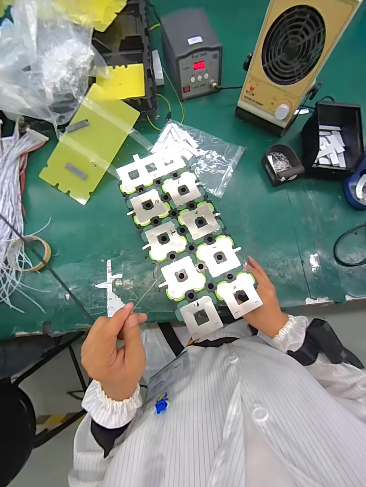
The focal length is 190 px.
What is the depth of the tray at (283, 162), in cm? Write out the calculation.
Edge pixels: (272, 145), (290, 181)
True size ≈ 10.3 cm
Apparent size = √((290 − 272)² + (181 − 145)²) = 40 px
Distance from the camera = focal length × true size ÷ apparent size = 190 × 10.3 ÷ 40 = 48.9 cm
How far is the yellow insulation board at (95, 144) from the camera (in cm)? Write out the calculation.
Edge pixels: (118, 99), (62, 192)
True size ≈ 27.5 cm
Apparent size = √((118 − 62)² + (192 − 99)²) = 109 px
Distance from the camera = focal length × true size ÷ apparent size = 190 × 27.5 ÷ 109 = 47.9 cm
